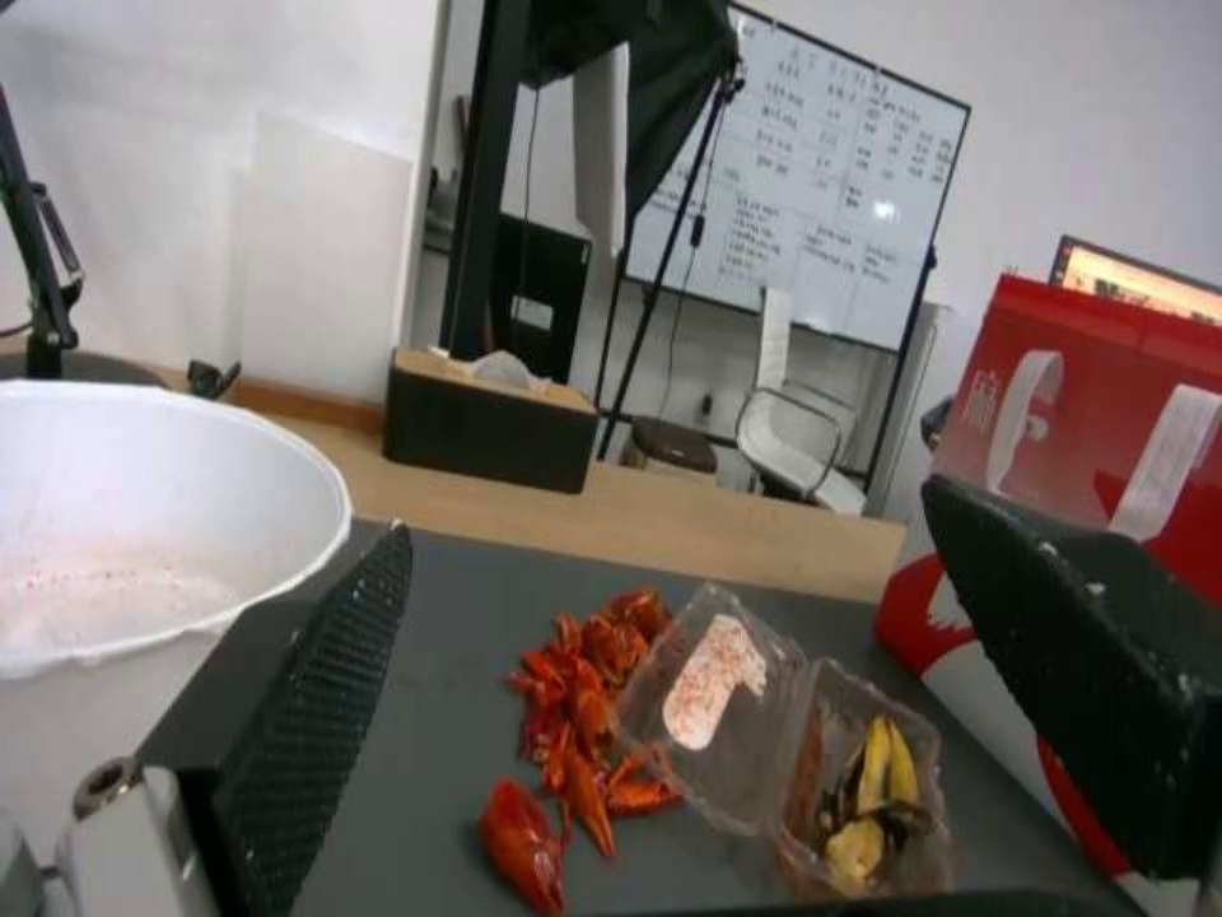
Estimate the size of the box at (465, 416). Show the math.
True span ≈ 22.5 cm
Opposite edges: (386, 402), (592, 440)
Span in pixels = √((592 − 386)² + (440 − 402)²) = 209 px
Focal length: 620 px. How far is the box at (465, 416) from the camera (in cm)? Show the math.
Depth = focal length × true span / span in pixels = 620 × 22.5 / 209 = 66.7 cm
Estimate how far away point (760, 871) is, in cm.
35.1
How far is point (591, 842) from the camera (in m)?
0.34
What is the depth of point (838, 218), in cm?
273.0
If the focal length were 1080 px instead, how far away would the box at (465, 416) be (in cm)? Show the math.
Depth = focal length × true span / span in pixels = 1080 × 22.5 / 209 = 116.3 cm
